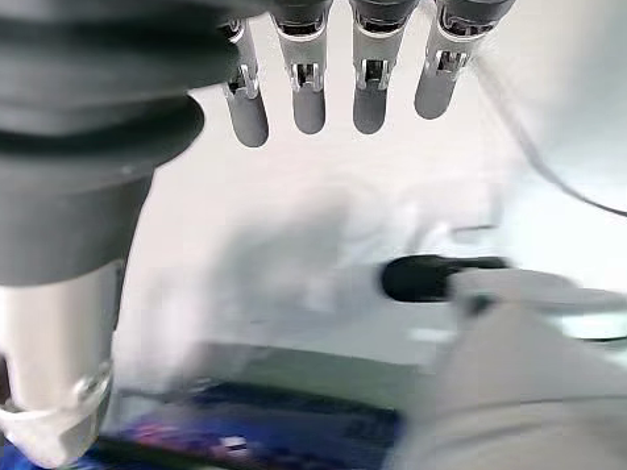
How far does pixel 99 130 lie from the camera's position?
48 mm

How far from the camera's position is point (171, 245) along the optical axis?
0.741 meters

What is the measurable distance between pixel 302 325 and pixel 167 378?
258 mm

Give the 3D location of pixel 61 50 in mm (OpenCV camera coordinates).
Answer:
(-24, -17, 40)

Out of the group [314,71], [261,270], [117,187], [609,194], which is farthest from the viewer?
[261,270]

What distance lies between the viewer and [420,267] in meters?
0.621

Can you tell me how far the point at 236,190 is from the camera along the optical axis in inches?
28.09

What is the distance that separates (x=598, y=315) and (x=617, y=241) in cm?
36.0

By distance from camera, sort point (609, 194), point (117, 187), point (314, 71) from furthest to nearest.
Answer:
point (609, 194), point (314, 71), point (117, 187)

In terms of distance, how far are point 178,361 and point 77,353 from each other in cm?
72.4

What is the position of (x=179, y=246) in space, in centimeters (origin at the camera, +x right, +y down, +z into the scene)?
(-23.1, 2.0, 73.7)

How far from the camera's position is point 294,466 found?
1.186ft

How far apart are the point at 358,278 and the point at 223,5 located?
622mm

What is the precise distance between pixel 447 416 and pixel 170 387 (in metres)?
0.672

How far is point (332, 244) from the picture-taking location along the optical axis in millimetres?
671

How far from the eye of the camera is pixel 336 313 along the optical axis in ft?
2.196

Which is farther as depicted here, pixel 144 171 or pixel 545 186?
pixel 545 186

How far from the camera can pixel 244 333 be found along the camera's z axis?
706mm

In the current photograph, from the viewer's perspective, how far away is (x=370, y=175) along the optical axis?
2.158 feet

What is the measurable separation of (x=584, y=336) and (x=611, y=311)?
34 millimetres

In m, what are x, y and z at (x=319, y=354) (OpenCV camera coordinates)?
(0.010, 0.191, 0.674)

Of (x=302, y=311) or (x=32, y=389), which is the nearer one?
(x=32, y=389)

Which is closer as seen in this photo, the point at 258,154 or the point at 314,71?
the point at 314,71
